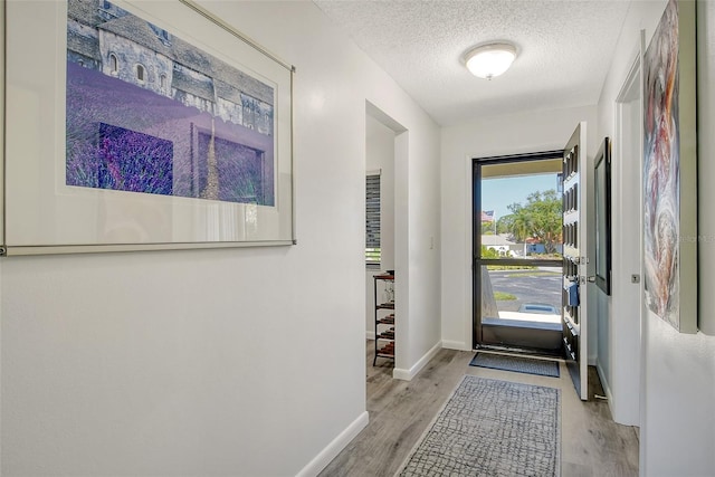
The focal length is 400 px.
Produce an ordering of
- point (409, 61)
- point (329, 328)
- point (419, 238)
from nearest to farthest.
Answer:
point (329, 328), point (409, 61), point (419, 238)

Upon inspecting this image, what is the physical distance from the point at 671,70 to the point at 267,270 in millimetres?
1573

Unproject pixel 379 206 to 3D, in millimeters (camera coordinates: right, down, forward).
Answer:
(252, -374, 4586)

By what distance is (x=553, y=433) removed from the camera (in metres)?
2.41

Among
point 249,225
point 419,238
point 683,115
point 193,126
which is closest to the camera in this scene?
point 683,115

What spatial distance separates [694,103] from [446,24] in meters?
1.52

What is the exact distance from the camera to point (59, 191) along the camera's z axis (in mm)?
984

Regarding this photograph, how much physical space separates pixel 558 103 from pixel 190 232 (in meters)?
3.53

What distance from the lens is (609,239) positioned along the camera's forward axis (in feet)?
8.84

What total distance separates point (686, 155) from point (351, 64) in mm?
1856

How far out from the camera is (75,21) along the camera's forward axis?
1016mm

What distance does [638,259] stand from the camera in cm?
239

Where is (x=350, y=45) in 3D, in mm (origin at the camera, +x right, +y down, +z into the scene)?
(-44, -1183, 2430)

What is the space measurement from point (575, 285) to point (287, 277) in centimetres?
230

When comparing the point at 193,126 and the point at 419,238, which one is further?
the point at 419,238

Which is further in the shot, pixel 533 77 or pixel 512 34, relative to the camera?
pixel 533 77

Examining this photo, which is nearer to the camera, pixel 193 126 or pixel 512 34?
pixel 193 126

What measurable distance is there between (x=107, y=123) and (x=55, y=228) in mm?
316

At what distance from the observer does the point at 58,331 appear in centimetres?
100

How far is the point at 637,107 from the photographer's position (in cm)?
241

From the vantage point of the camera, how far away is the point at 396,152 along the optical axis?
3436 mm

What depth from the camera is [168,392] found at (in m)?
1.29

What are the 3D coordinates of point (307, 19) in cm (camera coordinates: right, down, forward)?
(-25, -111, 202)
